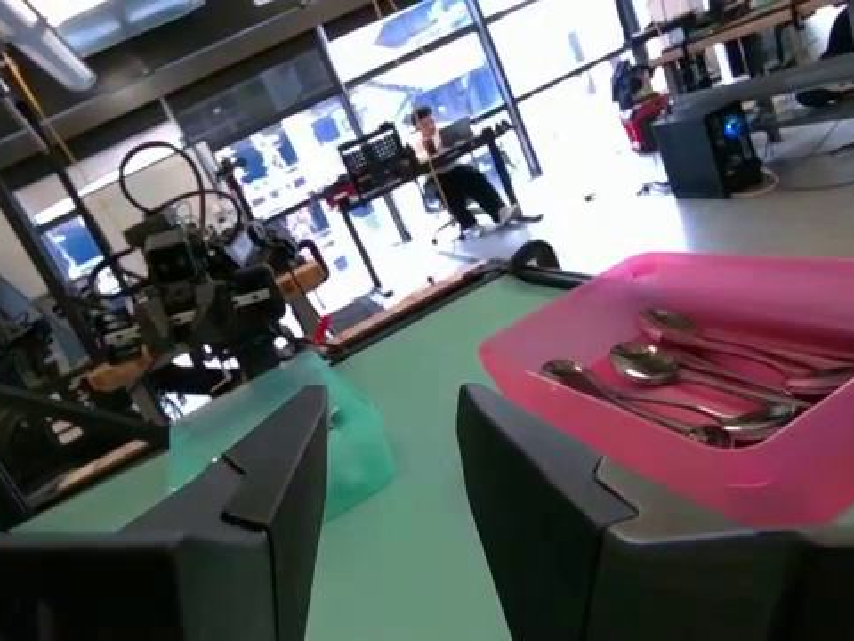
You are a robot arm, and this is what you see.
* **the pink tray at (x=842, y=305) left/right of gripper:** Right
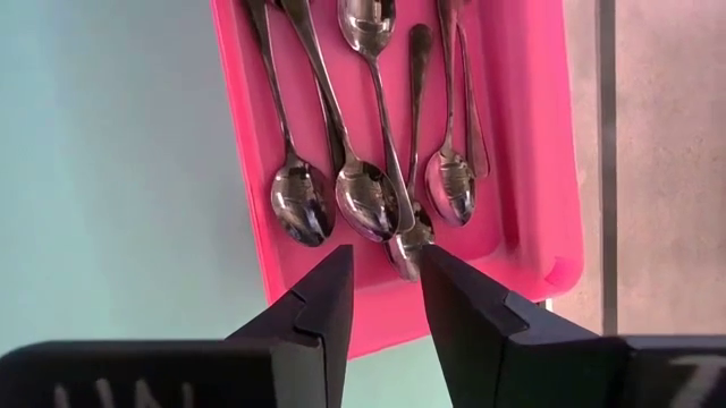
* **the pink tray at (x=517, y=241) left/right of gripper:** Right
